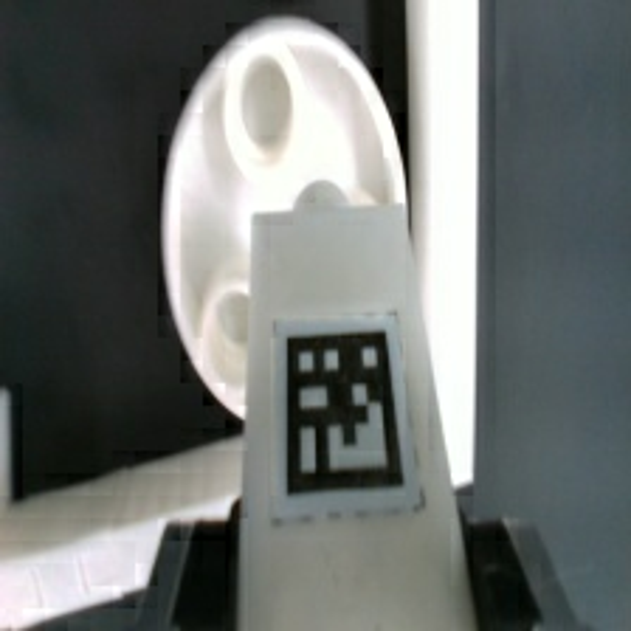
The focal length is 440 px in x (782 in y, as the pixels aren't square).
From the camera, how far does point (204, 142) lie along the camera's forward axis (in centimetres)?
19.1

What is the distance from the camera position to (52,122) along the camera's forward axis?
191 millimetres

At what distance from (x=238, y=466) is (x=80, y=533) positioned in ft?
0.238

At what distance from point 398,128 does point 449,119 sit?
3.1 cm

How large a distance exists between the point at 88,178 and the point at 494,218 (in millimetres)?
192

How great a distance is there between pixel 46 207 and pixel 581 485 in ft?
0.979

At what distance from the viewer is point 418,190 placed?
0.195 meters

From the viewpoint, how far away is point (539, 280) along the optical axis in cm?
23.5

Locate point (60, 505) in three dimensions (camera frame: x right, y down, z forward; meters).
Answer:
(-0.126, 0.053, 0.217)

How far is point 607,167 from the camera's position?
22.6 cm

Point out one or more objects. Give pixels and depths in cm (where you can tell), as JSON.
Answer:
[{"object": "leg", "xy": [345, 367]}, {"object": "seat", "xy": [212, 218], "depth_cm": 20.0}]

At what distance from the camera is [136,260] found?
207 mm

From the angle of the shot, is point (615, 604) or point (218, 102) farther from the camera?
point (615, 604)

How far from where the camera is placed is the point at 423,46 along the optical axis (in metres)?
0.180

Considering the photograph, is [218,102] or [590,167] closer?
[218,102]

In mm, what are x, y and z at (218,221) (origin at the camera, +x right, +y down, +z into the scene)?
(-46, -23, 200)

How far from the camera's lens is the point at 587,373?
0.822 ft

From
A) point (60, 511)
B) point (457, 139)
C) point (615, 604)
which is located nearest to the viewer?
point (457, 139)
